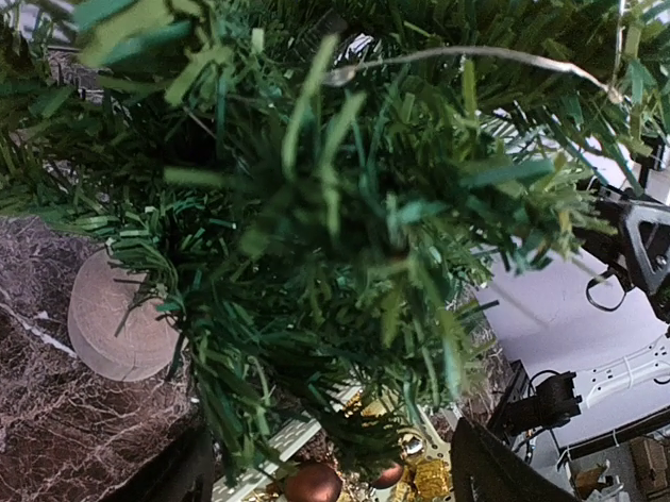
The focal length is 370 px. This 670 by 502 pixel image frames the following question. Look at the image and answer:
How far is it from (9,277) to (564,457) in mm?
1073

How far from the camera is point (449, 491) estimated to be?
33.9 cm

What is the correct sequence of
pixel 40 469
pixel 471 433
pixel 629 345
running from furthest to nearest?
pixel 629 345 > pixel 40 469 > pixel 471 433

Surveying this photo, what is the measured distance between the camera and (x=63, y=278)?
0.772 feet

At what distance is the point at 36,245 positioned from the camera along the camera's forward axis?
229 millimetres

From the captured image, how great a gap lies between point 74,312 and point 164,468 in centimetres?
17.9

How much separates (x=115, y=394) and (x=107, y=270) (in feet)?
0.31

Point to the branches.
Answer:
(345, 230)

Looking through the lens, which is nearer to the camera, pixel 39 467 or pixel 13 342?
pixel 39 467

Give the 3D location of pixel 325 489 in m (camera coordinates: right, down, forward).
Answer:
(-0.006, 0.194, 0.254)

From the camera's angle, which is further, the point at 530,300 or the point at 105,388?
the point at 530,300

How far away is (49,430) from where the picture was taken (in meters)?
0.17

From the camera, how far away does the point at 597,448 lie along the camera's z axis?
0.63m

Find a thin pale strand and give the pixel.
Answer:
(472, 50)

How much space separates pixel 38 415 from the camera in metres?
0.17

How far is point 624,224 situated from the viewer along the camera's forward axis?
185 millimetres

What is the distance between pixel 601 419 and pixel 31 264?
1.06 metres

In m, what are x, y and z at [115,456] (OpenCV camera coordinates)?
(-0.156, 0.147, 0.198)

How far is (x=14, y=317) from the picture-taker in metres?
0.19
